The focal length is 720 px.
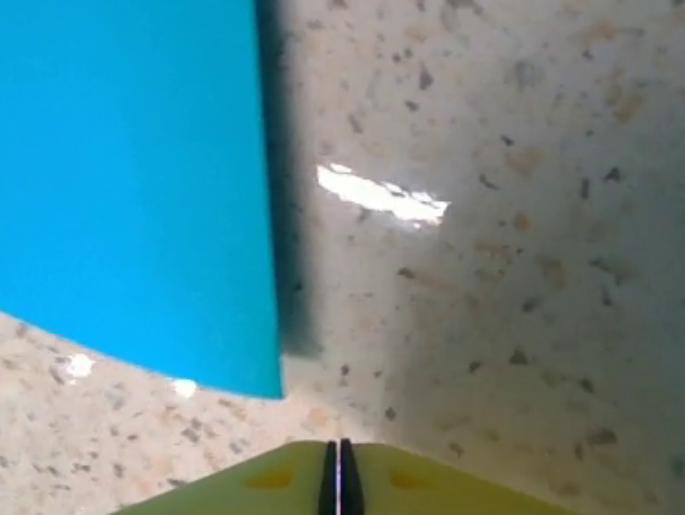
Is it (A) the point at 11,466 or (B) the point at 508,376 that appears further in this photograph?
(A) the point at 11,466

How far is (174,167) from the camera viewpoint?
0.332 feet

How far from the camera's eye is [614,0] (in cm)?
6.5

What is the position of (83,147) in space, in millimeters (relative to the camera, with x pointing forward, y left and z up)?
(111, 41, 17)

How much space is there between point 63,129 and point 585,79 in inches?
3.17

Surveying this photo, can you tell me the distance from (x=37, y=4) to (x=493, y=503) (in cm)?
9.3

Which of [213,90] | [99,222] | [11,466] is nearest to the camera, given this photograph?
[213,90]

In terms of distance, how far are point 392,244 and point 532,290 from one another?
0.058ft

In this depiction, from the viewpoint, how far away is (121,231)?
113 millimetres

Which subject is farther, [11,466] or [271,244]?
[11,466]

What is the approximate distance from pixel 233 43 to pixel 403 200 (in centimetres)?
2.9

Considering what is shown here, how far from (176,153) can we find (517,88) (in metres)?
0.05

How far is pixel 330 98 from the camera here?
85 millimetres

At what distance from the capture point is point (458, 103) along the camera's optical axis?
0.08 meters

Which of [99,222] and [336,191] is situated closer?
[336,191]

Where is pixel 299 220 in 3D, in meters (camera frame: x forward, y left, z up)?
(0.095, 0.006, 0.005)

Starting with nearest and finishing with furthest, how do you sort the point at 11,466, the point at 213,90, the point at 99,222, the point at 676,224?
the point at 676,224, the point at 213,90, the point at 99,222, the point at 11,466

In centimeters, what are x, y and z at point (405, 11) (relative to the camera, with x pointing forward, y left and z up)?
(7.6, -0.7, 2.6)

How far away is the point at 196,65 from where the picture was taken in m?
0.09

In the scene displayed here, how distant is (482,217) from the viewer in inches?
3.19

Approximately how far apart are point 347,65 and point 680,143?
0.04m

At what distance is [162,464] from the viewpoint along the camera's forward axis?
0.14 meters

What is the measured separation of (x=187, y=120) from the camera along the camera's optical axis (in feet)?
0.32
